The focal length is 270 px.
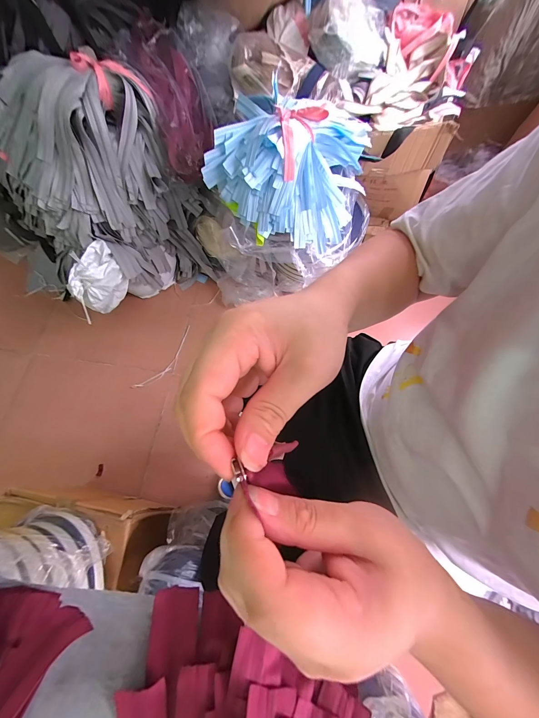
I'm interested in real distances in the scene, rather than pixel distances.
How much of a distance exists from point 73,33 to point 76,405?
1.138 meters

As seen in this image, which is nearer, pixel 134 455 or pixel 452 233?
pixel 452 233

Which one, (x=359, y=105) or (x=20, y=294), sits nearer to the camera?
(x=359, y=105)

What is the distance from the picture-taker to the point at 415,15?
2.935 ft

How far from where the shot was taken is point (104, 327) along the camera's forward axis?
109.1 centimetres

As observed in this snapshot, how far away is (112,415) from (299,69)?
1.306 metres

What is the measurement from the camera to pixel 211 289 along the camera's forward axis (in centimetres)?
114.8

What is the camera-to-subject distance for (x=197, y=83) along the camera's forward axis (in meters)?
0.852

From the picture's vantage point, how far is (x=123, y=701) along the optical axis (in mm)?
210

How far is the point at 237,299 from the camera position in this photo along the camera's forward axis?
3.538 ft

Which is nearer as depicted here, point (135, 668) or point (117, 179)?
point (135, 668)

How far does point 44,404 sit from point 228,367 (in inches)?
49.16

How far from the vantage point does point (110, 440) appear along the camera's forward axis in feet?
3.239

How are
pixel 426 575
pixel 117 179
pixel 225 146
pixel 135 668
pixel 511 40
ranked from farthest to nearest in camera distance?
pixel 511 40 > pixel 117 179 > pixel 225 146 > pixel 135 668 > pixel 426 575

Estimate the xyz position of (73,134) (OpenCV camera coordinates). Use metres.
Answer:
(-0.555, -0.637, 0.771)

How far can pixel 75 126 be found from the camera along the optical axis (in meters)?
0.765

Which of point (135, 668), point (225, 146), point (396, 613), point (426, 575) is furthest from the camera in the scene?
point (225, 146)

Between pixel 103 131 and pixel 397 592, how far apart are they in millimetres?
1151

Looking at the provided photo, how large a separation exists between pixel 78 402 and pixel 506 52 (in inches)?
80.15

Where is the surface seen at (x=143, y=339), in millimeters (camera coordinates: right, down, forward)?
(-498, -76, 1076)

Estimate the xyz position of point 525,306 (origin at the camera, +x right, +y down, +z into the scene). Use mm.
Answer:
(198, -41, 211)

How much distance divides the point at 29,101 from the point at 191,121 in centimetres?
42.2

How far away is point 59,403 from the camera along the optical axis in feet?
3.430
